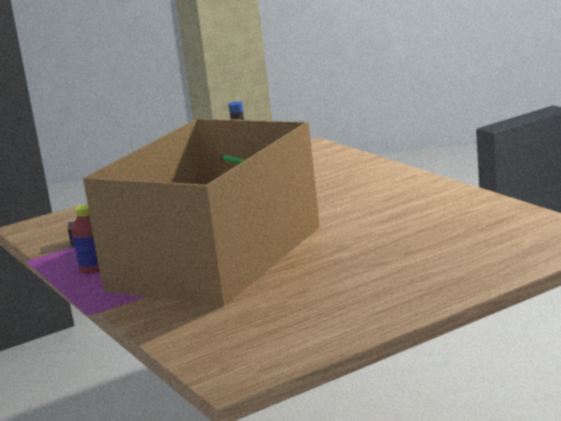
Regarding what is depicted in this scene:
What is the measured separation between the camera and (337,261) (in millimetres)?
1969

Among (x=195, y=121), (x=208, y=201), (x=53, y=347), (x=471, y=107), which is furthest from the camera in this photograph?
(x=471, y=107)

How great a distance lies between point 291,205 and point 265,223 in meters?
0.104

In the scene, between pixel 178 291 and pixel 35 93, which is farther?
pixel 35 93

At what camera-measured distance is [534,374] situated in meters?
2.729

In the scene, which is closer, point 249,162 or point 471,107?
point 249,162

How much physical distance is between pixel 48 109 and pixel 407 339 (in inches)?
130.53

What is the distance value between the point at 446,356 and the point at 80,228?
4.067ft

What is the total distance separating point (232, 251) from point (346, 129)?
9.385ft

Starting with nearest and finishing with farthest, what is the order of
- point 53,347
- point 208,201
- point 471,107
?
1. point 208,201
2. point 53,347
3. point 471,107

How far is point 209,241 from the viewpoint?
180.2 cm

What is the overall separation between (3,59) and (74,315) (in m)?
0.867

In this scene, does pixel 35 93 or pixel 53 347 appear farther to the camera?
pixel 35 93

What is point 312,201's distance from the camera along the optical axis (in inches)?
83.09

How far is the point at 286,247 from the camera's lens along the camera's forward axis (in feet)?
6.644

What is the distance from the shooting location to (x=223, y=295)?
1.835 m

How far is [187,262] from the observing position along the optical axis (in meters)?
1.842

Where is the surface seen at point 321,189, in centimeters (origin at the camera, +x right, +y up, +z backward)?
(9.0, 4.6, -236.7)

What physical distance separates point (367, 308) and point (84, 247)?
1.930 feet

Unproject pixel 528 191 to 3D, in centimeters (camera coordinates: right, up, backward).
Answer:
(82.4, 6.3, -354.9)

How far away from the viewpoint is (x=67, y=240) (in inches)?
88.24

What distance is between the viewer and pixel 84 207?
2.032 meters

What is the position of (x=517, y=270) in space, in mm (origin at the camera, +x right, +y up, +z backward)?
(410, -104, -1842)
